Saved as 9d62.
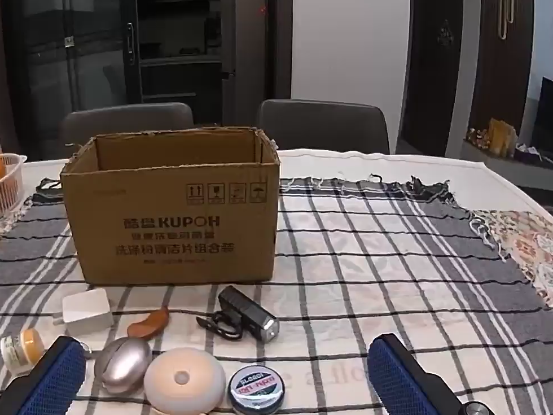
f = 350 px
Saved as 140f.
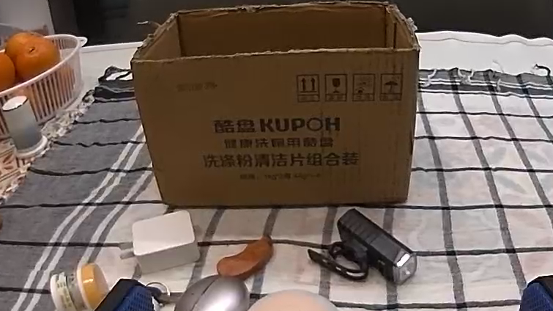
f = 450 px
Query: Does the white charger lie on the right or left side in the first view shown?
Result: Left.
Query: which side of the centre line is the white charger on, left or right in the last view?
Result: Left.
